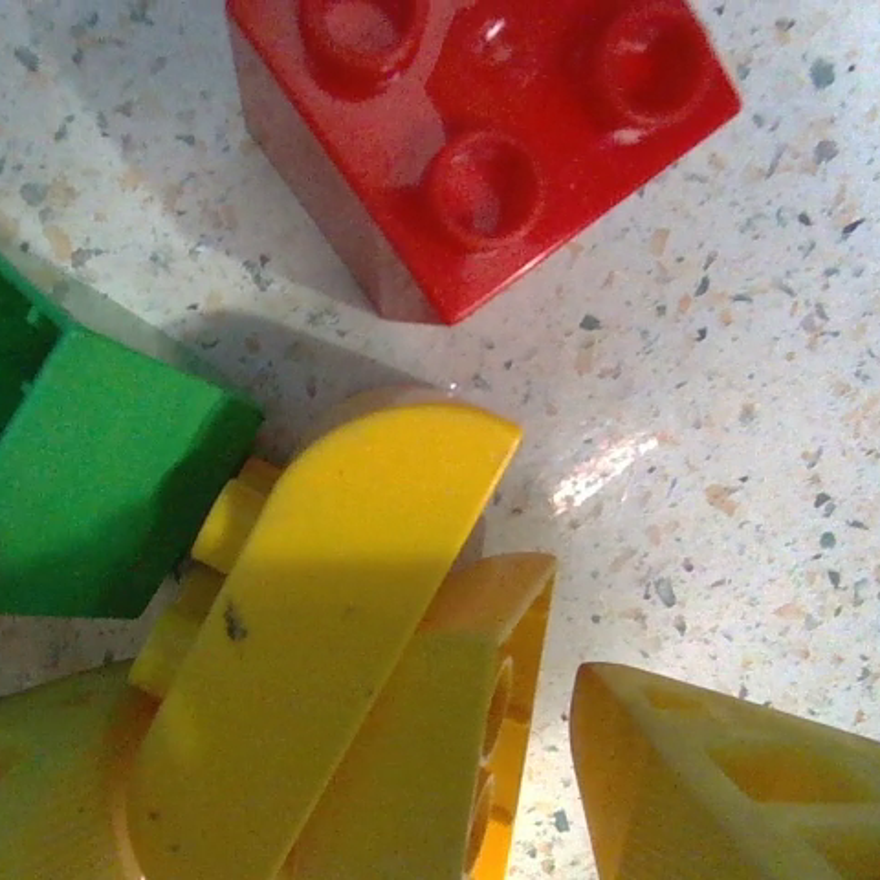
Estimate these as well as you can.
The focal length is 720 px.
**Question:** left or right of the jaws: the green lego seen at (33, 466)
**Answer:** Hmm, left.

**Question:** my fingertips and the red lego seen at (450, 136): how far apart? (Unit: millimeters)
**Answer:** Estimated at 69 millimeters.

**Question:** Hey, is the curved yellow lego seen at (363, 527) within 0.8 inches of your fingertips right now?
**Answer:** No.

